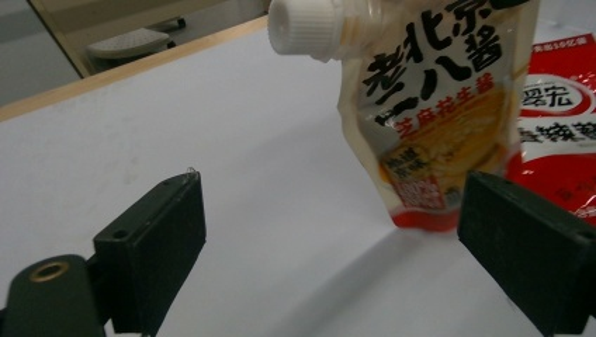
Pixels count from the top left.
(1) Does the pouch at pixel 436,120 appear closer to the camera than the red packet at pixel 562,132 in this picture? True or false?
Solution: true
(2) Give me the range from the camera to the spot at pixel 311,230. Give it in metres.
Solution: Looks like 0.209 m.
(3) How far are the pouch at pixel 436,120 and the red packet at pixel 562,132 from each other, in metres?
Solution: ~0.181 m
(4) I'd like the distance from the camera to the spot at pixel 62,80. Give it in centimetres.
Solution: I'd estimate 117.0 cm.
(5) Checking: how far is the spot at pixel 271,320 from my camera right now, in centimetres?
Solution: I'd say 17.2 cm.
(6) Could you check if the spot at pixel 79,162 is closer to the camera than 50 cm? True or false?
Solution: true
